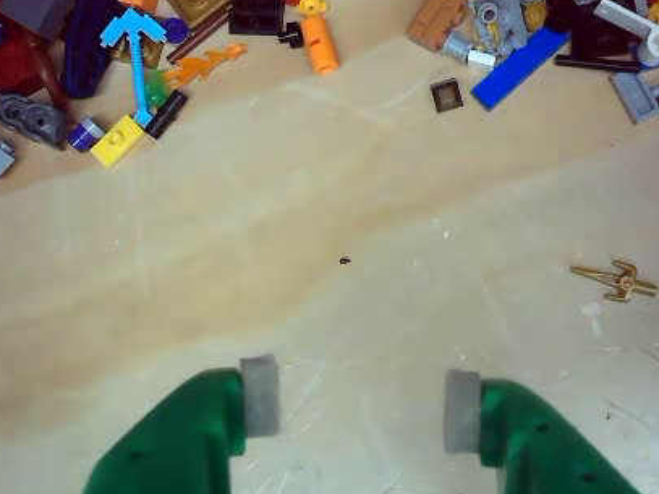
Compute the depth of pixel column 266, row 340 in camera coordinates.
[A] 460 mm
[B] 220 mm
B
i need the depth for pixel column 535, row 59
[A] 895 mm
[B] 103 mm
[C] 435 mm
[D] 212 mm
D
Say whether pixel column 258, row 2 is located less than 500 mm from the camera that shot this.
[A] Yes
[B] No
A
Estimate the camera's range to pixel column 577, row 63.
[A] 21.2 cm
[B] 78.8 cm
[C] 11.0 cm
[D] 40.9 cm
A
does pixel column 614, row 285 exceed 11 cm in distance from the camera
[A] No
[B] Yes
B
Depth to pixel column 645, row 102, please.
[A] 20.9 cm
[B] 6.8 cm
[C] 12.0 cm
A
